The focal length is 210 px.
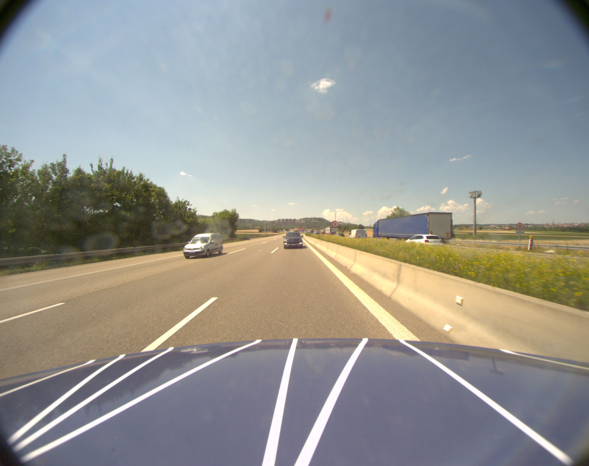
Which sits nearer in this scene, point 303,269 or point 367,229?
point 303,269

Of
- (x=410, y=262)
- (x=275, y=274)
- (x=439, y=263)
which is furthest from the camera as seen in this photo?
(x=275, y=274)

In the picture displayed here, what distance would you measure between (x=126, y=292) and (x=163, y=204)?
2431 cm

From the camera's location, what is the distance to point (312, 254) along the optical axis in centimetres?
1558

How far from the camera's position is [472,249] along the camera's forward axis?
2208cm

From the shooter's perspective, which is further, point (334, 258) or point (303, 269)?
point (334, 258)

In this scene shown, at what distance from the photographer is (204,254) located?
14334 mm

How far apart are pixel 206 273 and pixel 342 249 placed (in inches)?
260

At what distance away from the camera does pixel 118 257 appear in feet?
62.6

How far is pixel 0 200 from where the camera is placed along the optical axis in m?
2.32

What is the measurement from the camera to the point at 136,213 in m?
22.5

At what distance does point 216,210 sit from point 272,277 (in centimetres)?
6270

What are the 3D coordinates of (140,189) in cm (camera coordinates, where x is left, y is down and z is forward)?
(1689, -500, 2244)

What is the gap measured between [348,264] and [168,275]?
7730mm

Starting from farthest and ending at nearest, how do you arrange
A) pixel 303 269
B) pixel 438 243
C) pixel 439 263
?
pixel 438 243, pixel 303 269, pixel 439 263

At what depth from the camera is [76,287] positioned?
7.26 meters

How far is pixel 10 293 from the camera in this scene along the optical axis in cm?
240

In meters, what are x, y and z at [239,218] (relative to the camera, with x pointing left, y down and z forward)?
(15.39, -4.73, 56.74)

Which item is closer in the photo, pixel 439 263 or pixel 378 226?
pixel 439 263

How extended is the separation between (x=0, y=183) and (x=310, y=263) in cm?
996

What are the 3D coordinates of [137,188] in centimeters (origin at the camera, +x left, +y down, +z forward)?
(1665, -488, 2182)

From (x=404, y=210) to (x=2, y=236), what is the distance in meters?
57.6

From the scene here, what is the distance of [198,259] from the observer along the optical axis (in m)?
14.7
